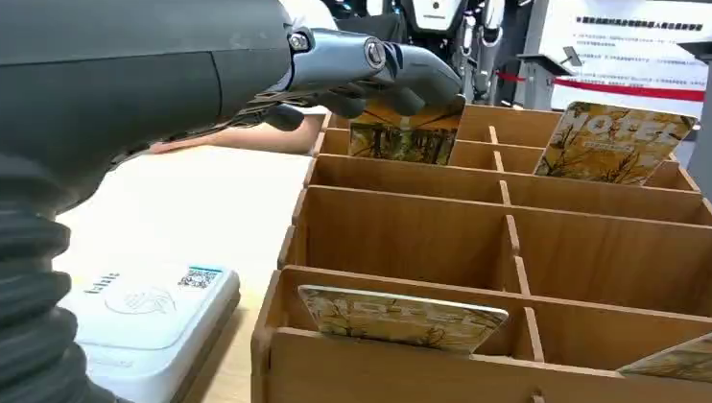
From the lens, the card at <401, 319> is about 10.8 cm away.
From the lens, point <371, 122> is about 18.7 cm away.
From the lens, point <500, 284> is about 17.4 cm away.
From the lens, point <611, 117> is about 16.6 cm away.
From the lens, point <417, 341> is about 12.6 cm away.
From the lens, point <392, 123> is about 18.6 cm away.
